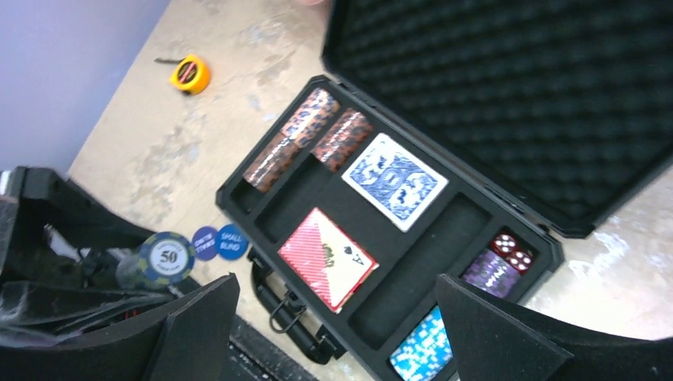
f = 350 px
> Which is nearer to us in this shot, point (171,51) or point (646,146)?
point (646,146)
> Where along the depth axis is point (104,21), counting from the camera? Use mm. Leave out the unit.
572
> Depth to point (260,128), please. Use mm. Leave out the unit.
496
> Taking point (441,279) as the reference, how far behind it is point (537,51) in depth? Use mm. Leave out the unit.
139
